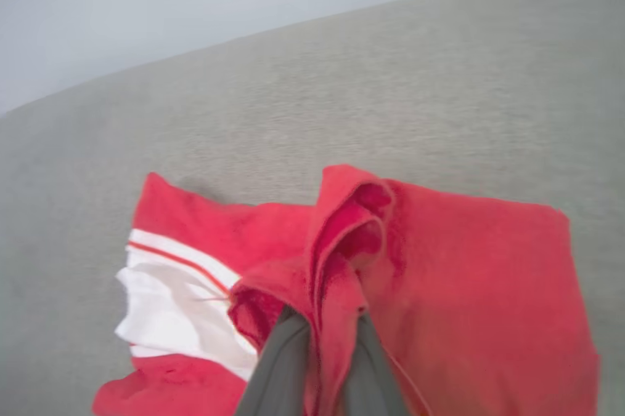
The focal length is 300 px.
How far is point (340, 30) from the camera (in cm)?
28.2
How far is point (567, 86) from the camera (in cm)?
19.6
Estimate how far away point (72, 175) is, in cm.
31.0
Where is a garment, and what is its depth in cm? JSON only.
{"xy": [452, 262], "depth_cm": 16.1}
